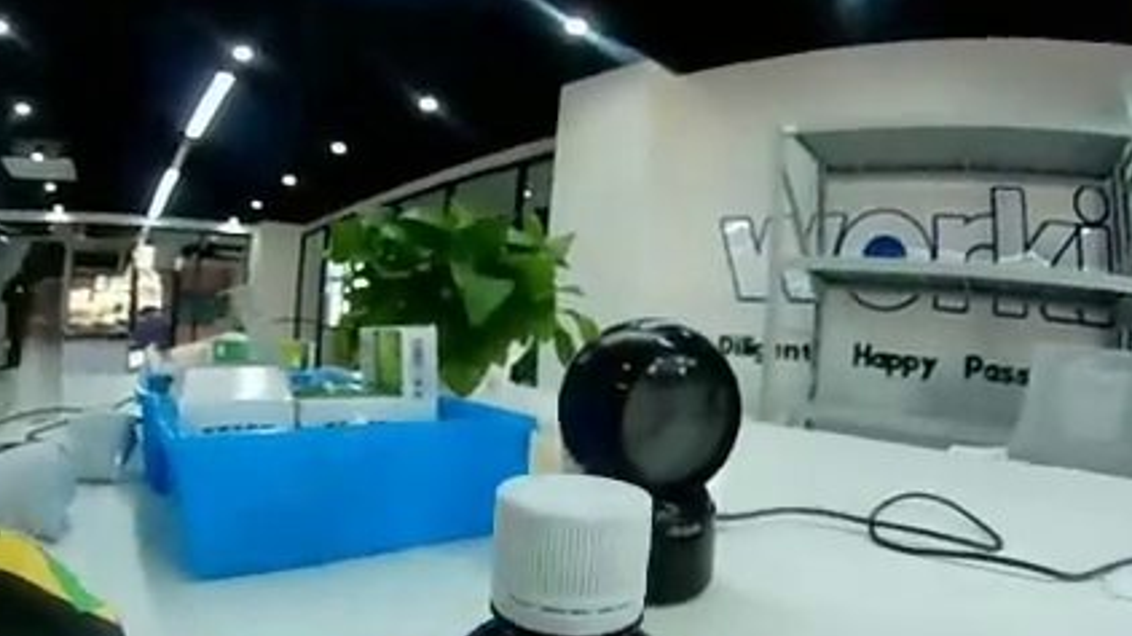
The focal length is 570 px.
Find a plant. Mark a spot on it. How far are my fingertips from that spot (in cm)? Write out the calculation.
Where the fingertips would meet: at (629, 628), depth ≈ 12.8 cm
Plant: at (478, 277), depth ≈ 58.1 cm
Forward = object depth - fingertip depth = 58.1 - 12.8 = 45.3 cm
Right of the fingertips ≈ -12.0 cm
Down from the fingertips ≈ -18.1 cm
Straight-line distance = √(forward² + right² + down²) = √(45.3² + (-12.0)² + (-18.1)²) = 50.2 cm
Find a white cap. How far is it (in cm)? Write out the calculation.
Location: (572, 538)
Opposite edges: (493, 552), (646, 558)
Size in the image = √((646 - 493)² + (558 - 552)²) = 153 px
Real size ≈ 2.6 cm
Depth = focal length · real size / size in the image = 570 · 2.6 / 153 = 9.7 cm
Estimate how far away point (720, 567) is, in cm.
32.0
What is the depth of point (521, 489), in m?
0.099
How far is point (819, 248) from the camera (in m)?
2.428
